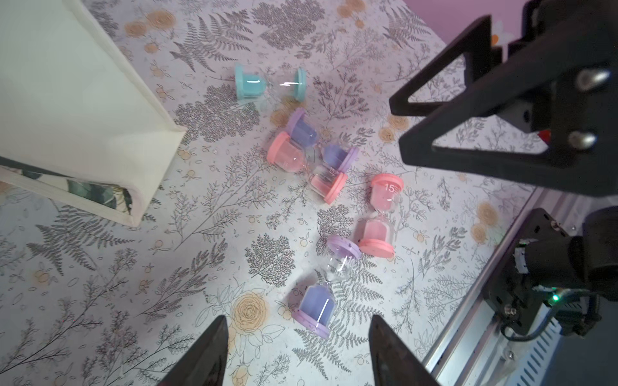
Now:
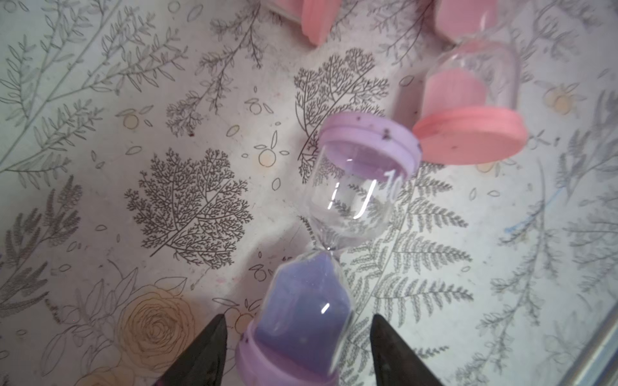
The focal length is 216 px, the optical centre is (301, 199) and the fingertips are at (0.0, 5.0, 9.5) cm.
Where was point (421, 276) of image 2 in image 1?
[362, 303]
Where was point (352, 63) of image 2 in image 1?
[340, 210]
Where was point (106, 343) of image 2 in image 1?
[226, 315]
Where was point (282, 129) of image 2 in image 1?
[310, 232]
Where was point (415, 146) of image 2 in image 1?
[358, 250]
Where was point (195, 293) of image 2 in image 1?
[267, 297]
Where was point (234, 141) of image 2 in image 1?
[291, 234]
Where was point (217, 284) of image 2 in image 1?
[277, 294]
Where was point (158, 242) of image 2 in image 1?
[255, 272]
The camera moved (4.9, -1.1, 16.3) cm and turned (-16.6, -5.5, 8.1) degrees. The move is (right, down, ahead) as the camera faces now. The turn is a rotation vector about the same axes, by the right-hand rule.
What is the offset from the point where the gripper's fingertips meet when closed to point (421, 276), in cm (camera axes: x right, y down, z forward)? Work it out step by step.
In image 1: (362, 303)
Lens distortion: small, but non-square pixels can throw off triangulation
Depth ≈ 11.3 cm
Right of the camera ≈ 6.3 cm
Down from the camera ≈ 3.8 cm
Offset = (right, down, depth) - fingertips = (6.3, 3.8, 11.3) - (0.0, 5.0, 9.5) = (6.3, -1.2, 1.8) cm
If I closed now, would that point be between the fingertips? no
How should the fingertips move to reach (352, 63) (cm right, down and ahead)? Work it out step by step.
In image 1: (340, 210)
Lens distortion: small, but non-square pixels can throw off triangulation
Depth ≈ 11.5 cm
Right of the camera ≈ 2.7 cm
Down from the camera ≈ -6.8 cm
Offset = (right, down, depth) - fingertips = (2.7, -6.8, 11.5) - (0.0, 5.0, 9.5) = (2.7, -11.8, 2.0) cm
If I closed now, would that point be between the fingertips? no
